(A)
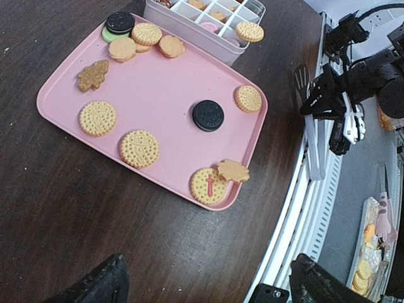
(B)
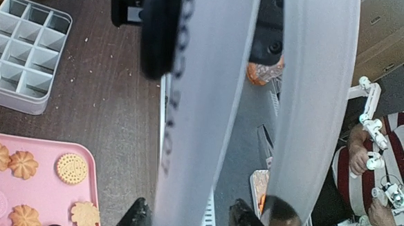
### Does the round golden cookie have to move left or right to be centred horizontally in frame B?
Right.

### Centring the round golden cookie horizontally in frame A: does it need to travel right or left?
Right.

